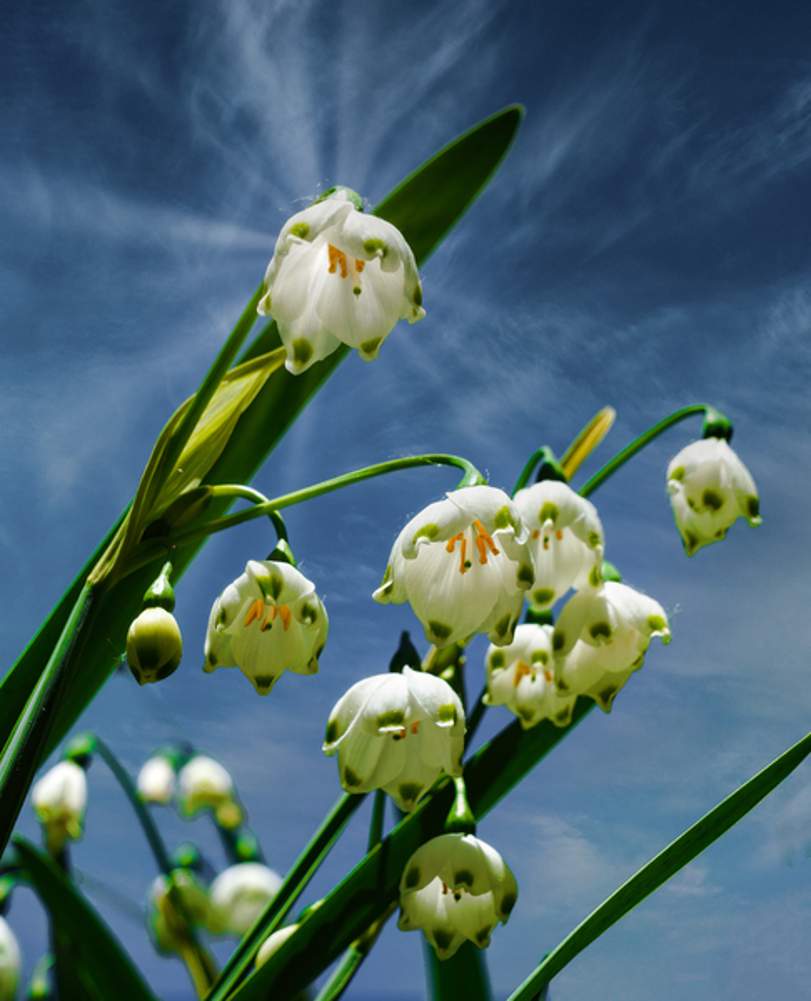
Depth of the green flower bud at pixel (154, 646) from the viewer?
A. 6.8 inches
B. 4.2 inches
A
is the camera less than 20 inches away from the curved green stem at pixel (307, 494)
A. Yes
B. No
A
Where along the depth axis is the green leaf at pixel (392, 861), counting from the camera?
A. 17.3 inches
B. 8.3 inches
B
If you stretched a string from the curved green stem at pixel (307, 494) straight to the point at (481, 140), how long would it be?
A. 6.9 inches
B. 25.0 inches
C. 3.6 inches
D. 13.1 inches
C
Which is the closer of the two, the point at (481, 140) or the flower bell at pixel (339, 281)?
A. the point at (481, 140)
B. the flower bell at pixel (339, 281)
B
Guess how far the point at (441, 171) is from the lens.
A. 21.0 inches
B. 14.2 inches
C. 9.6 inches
C
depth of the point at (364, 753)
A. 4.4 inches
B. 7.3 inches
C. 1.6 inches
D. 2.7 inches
B
